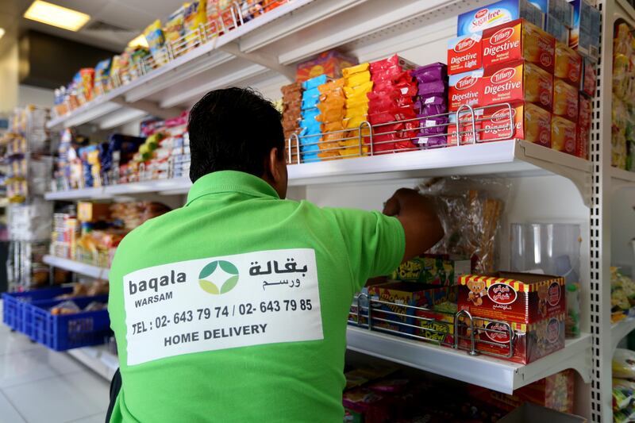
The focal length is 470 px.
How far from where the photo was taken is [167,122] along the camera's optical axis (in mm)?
2779

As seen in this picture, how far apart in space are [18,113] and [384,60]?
4124 mm

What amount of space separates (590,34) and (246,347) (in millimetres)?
1283

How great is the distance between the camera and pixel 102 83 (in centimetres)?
325

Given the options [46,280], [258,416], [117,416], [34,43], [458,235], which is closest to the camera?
[258,416]

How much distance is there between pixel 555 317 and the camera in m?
1.16

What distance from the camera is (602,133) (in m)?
1.38

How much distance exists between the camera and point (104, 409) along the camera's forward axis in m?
2.43

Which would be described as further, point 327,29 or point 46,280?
point 46,280

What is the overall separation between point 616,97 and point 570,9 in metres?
0.40

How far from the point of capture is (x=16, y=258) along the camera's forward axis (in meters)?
4.25

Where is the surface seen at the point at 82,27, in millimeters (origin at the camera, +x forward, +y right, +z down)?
(4617, -2313, -1816)

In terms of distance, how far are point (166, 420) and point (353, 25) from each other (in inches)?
58.9

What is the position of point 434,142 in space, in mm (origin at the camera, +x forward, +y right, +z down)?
(1271, 318, -187)

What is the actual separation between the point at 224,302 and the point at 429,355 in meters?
0.58

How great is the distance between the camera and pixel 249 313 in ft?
2.88

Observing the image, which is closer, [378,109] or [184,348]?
[184,348]

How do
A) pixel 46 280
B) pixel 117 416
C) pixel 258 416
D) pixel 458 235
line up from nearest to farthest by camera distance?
1. pixel 258 416
2. pixel 117 416
3. pixel 458 235
4. pixel 46 280

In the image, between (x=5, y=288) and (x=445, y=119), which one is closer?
(x=445, y=119)

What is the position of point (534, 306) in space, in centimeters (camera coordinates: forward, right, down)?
(107, 50, 22)

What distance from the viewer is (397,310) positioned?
4.41ft

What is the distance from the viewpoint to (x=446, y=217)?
1.61 metres

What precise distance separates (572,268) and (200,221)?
1.14m
